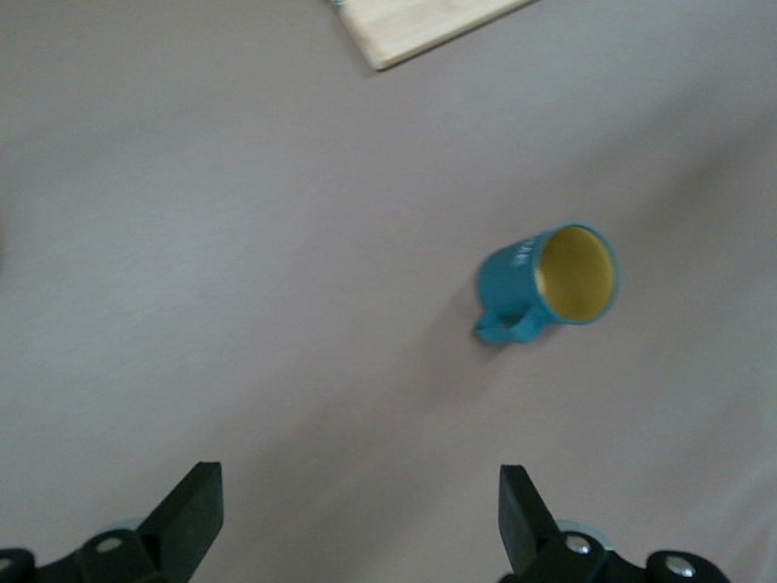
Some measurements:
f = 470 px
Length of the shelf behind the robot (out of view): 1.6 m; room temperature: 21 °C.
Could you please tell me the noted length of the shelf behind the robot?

1.6 m

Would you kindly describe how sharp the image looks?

Slightly soft and blurry.

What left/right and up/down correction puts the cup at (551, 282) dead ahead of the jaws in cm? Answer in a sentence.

It needs 15.4 centimeters to the right and 5.2 centimeters up.

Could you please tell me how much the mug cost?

Sorry, the photo can't show that.

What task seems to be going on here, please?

The gripper may be about to pick up the mug, though it isn't holding anything yet.

